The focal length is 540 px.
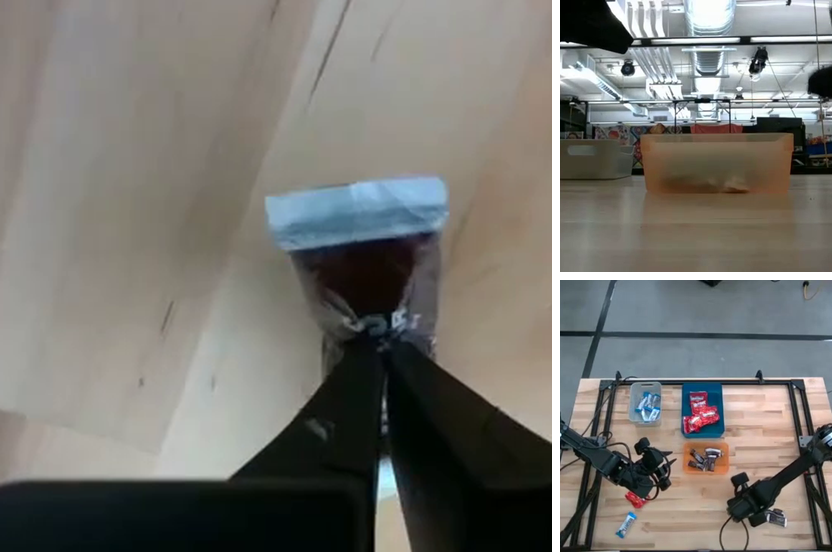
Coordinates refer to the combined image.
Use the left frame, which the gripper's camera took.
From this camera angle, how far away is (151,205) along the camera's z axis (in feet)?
0.37

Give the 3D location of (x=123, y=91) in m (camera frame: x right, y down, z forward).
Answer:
(-0.029, -0.036, 0.108)

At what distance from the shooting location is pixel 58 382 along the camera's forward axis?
0.13 m

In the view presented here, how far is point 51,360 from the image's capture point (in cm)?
12.4

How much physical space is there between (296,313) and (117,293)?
3.8cm

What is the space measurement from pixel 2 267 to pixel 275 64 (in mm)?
70

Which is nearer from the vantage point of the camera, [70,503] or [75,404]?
[70,503]

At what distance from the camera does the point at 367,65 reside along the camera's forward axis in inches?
4.15

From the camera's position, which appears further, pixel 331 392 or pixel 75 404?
pixel 75 404

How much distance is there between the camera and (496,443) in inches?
2.46

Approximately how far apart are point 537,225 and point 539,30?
0.132ft

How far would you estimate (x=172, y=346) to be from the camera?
0.12 meters

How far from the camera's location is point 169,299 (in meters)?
0.12

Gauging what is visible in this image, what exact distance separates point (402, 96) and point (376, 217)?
1.03 inches

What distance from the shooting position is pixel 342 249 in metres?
0.10

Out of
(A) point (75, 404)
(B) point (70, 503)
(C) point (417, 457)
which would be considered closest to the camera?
(B) point (70, 503)

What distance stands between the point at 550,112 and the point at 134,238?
9.1 centimetres

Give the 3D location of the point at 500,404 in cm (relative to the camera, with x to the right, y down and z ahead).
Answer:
(5.5, 3.2, 12.7)

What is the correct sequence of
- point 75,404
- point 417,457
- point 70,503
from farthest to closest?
point 75,404 > point 417,457 > point 70,503

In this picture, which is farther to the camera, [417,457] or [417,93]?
[417,93]

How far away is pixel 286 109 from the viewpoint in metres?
0.11

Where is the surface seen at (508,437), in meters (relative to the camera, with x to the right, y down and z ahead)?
(0.029, 0.020, 0.064)

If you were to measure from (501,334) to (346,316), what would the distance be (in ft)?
0.14
